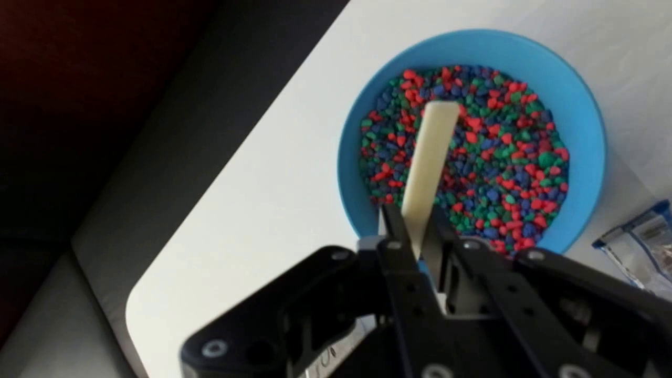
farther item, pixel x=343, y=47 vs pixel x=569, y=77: Pixel x=343, y=47.
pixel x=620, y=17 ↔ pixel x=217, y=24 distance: 767 mm.
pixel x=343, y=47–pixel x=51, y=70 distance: 637 mm.
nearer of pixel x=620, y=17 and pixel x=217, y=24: Pixel x=620, y=17.
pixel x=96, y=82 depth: 786 mm.
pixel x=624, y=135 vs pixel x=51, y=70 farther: Pixel x=51, y=70.
